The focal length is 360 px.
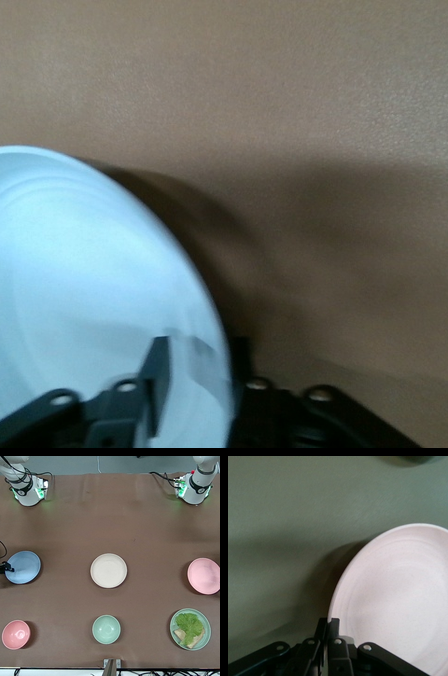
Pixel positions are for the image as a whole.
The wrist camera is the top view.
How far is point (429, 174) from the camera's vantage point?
0.409ft

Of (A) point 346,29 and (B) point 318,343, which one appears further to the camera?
(B) point 318,343

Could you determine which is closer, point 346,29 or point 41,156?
point 346,29

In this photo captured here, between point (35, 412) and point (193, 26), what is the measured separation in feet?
0.493

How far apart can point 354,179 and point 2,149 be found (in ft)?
0.491

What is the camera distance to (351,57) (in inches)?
5.08

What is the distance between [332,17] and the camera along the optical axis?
13.0 centimetres

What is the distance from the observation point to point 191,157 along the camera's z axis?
0.159 meters

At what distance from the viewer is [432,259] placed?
12.8cm

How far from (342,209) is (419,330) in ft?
0.174

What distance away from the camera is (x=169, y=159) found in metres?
0.163

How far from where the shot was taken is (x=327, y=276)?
144 millimetres

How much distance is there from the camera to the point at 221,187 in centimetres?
15.6

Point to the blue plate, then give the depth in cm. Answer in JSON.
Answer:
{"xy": [62, 299], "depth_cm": 19.0}

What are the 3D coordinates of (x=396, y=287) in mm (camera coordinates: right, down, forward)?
(65, 24, 135)

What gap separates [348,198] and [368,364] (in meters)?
0.066

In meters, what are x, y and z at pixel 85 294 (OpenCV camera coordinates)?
(-0.071, 0.036, 0.183)

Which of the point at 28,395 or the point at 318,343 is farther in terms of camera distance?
the point at 28,395
